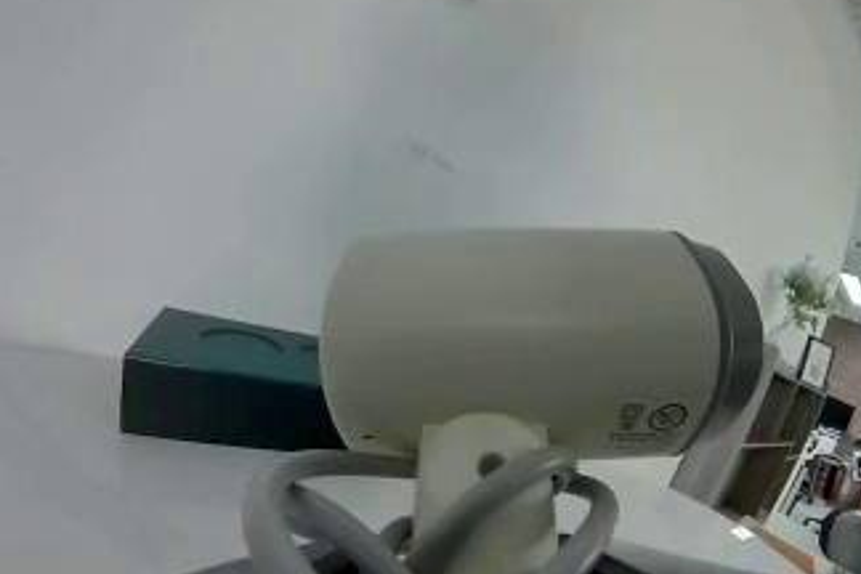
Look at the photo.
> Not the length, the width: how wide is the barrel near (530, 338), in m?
About 0.056 m
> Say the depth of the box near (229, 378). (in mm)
About 297 mm
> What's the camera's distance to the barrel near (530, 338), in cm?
About 10.2 cm
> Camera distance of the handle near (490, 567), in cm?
About 8.9 cm
